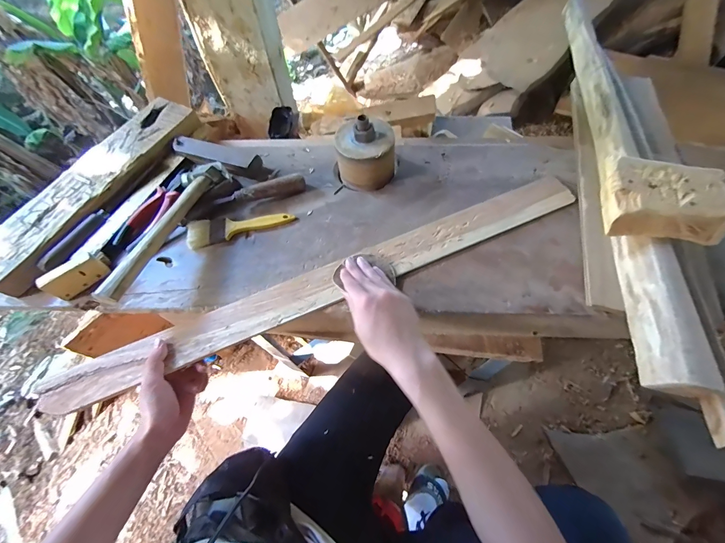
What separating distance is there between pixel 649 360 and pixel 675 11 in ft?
7.322

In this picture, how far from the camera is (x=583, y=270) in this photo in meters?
0.460

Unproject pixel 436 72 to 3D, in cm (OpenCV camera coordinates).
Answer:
(44.3, -119.9, 192.5)

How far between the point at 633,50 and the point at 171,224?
7.614 ft

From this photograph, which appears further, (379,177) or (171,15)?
(171,15)

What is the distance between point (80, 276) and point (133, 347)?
15.6 centimetres

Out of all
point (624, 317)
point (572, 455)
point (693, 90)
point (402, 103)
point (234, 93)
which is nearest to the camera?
point (624, 317)

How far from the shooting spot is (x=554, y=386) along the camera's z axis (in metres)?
1.082

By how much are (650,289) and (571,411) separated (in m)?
0.833

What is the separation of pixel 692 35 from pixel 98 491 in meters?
2.694

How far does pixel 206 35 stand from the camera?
0.697 meters

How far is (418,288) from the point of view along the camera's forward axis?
0.471m

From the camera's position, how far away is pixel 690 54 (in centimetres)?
162.5

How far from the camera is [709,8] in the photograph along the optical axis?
153.6 centimetres

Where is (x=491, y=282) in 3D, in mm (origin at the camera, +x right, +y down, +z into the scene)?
(188, 16, 466)

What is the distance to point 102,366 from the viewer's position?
1.465ft

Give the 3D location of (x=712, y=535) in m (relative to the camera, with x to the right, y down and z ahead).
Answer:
(0.906, 0.682, 0.826)

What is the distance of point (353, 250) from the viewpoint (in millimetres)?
511

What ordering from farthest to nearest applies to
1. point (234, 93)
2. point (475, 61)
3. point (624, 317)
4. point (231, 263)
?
1. point (475, 61)
2. point (234, 93)
3. point (231, 263)
4. point (624, 317)

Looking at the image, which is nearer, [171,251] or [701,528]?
[171,251]

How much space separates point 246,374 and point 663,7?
2584mm

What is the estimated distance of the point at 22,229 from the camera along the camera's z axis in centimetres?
54.1

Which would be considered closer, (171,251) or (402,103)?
(171,251)
